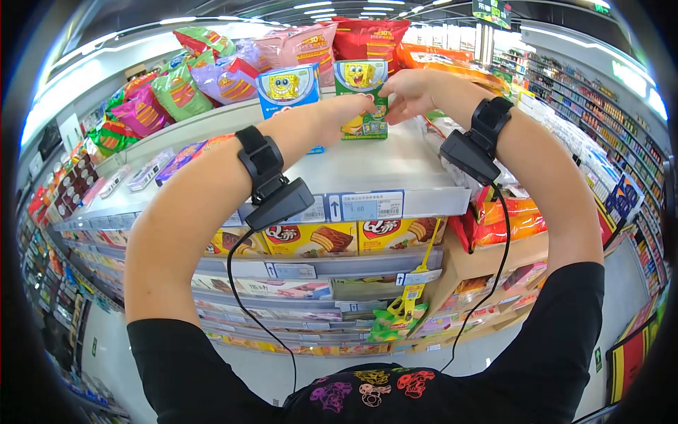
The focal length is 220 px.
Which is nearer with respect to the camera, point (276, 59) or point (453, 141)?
point (453, 141)

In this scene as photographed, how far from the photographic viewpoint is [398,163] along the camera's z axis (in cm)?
34.0

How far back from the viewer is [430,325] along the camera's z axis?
578mm

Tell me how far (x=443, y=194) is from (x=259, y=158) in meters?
0.23

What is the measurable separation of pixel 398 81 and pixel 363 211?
183 millimetres

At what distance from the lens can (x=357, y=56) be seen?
17.28 inches

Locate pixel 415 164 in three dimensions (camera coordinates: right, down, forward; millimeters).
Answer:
(112, -76, 337)

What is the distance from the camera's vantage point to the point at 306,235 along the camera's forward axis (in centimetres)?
35.5

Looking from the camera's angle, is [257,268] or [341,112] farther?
[257,268]

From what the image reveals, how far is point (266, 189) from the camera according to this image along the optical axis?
0.20 m

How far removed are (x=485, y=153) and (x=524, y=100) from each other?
4104 mm

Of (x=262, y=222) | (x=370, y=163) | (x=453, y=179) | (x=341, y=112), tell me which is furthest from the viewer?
(x=370, y=163)

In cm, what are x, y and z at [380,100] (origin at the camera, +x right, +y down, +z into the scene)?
(6.0, -19.6, 34.9)

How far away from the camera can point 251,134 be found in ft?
0.57

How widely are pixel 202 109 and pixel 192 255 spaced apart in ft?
2.09

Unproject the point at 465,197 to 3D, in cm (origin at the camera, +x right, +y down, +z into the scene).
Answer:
(16.2, -2.0, 26.8)

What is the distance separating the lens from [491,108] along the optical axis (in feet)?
0.55

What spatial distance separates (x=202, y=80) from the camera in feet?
1.45

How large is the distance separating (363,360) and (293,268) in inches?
45.62

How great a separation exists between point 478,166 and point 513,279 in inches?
20.65

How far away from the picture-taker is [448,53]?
695mm

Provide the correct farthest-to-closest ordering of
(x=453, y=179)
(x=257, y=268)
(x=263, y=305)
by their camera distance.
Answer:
(x=263, y=305) → (x=257, y=268) → (x=453, y=179)

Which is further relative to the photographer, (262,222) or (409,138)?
(409,138)
